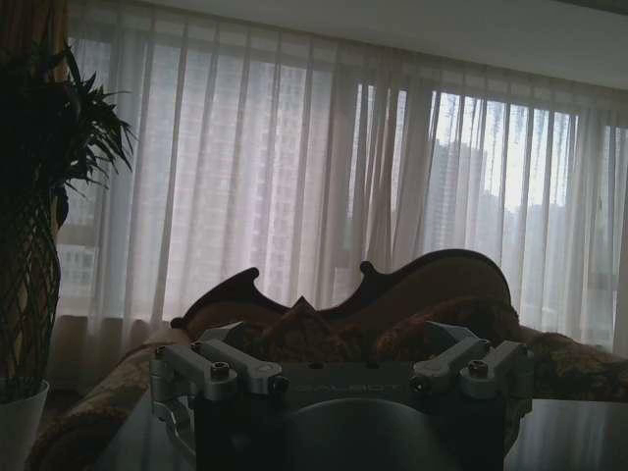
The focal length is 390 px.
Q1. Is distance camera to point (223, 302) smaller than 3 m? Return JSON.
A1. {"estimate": true}

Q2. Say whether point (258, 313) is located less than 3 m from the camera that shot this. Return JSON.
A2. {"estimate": true}

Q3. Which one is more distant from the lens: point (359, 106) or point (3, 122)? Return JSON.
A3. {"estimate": "point (359, 106)"}

